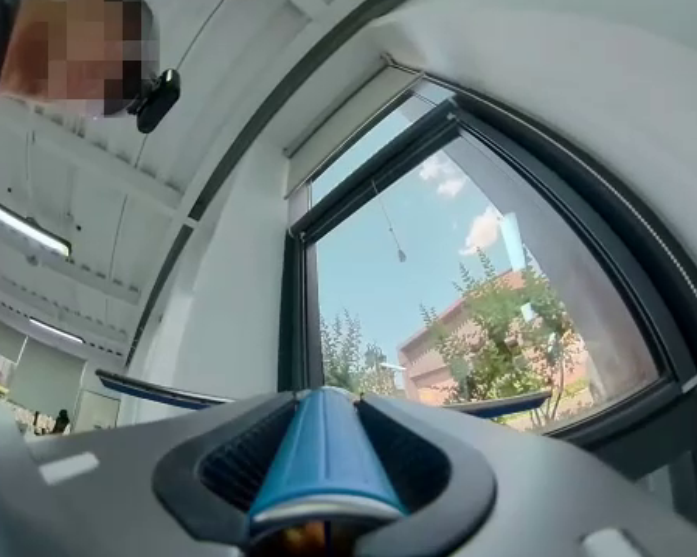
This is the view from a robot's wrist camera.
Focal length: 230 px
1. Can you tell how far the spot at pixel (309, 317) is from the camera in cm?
68.8 cm.
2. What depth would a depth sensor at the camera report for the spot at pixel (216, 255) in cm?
58.2 cm.
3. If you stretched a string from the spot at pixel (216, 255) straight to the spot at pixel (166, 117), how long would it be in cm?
145.8 cm.
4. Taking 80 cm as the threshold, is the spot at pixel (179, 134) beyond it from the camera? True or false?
True.
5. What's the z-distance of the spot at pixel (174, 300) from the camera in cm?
118.6 cm.
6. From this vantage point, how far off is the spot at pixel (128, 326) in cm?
278.3 cm.
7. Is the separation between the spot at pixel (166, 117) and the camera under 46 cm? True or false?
False.
